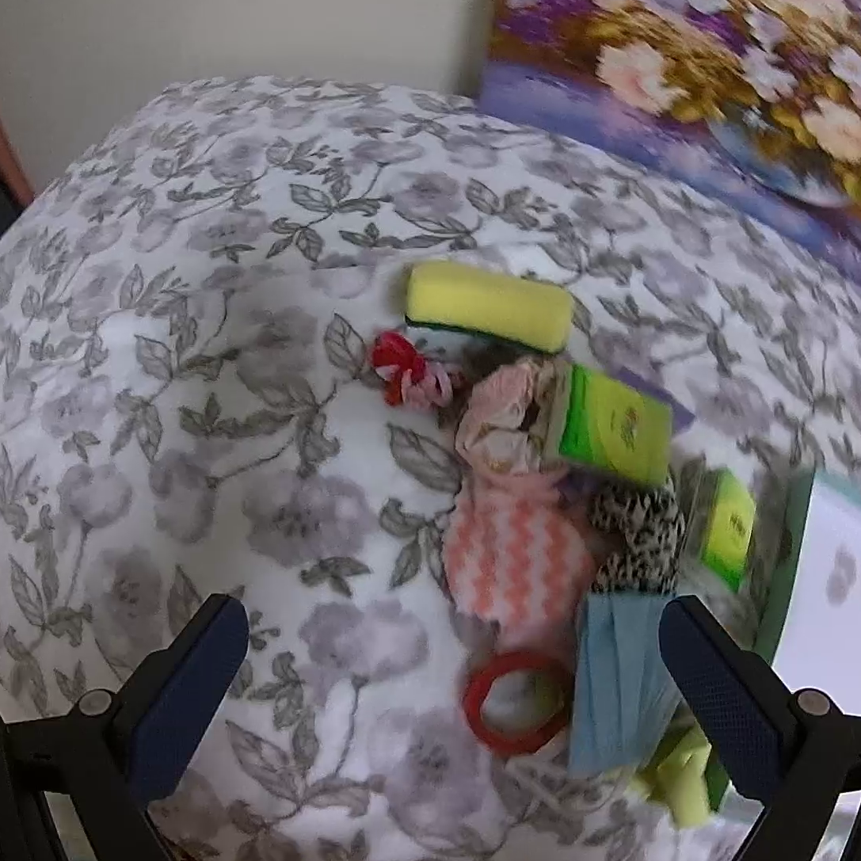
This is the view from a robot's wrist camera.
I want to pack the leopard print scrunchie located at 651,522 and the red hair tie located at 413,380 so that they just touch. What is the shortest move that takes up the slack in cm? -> 10
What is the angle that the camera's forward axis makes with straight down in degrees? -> 24
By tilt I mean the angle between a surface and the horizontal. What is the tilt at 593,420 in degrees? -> 17
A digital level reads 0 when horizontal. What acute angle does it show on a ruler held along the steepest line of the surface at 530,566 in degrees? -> 19
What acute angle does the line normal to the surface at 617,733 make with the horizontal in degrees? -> 87
